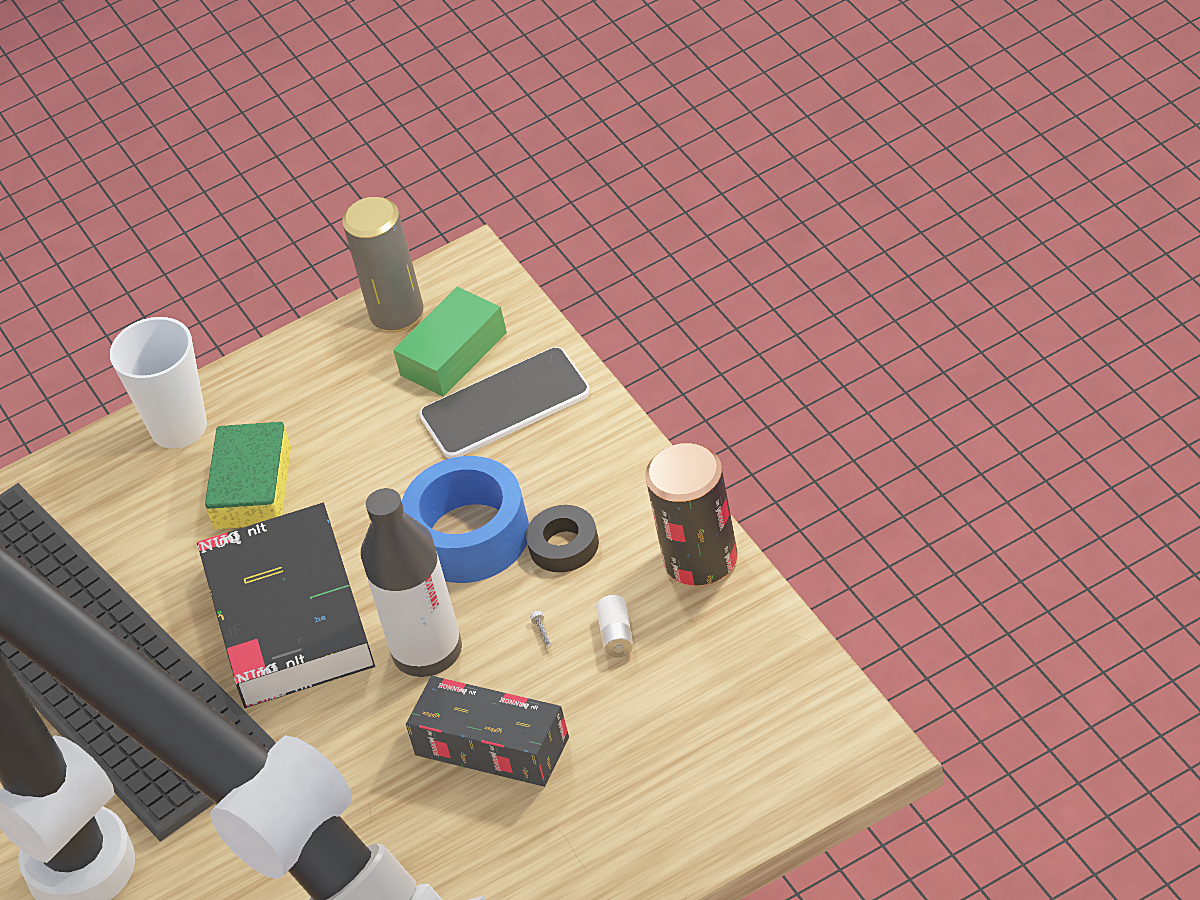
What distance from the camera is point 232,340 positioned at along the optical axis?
4.330 metres

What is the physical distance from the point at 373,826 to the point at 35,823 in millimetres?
288

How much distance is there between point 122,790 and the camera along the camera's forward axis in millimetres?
3027

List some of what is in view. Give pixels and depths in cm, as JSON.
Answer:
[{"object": "can", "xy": [383, 263], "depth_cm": 329.7}, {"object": "battery", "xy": [614, 626], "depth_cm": 305.1}]

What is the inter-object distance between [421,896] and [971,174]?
1940 mm

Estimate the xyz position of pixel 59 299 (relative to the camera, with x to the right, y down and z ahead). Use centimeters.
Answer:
(-67.5, -18.8, 442.5)

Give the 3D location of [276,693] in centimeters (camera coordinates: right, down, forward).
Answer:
(-28.2, 21.2, 308.7)

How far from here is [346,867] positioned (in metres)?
2.579

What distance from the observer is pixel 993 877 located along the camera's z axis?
3.639 meters

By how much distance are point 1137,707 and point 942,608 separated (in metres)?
0.253

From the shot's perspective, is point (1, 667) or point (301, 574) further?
point (301, 574)

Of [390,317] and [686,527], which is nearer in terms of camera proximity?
[686,527]

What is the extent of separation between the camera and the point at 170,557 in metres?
3.218

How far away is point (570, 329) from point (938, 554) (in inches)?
29.93

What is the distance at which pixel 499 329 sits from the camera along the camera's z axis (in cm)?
333.2

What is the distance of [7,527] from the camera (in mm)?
3251

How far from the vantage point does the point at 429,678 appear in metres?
3.077

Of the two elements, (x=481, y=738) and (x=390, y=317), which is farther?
(x=390, y=317)
